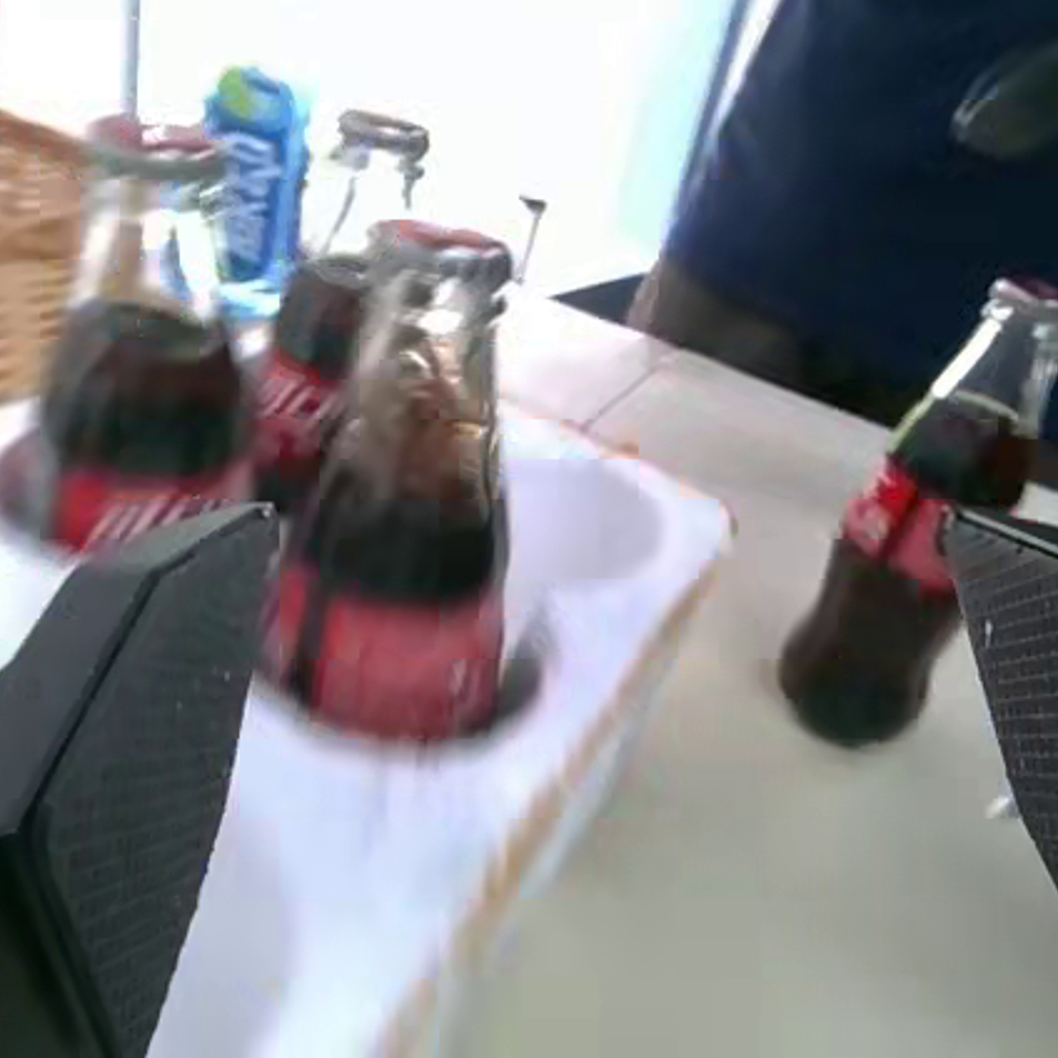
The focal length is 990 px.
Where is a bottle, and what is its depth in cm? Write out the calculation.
Pixel: (854, 664)
Edge pixels: (824, 737), (1036, 285)
Span in pixels = √((1036 − 824)² + (737 − 285)²) = 499 px
Physical span ≈ 17.5 cm
Distance from the camera = focal length × physical span ÷ span in pixels = 990 × 17.5 ÷ 499 = 34.7 cm
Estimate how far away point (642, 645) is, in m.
0.232
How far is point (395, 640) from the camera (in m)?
0.190
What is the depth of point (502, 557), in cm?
20.5
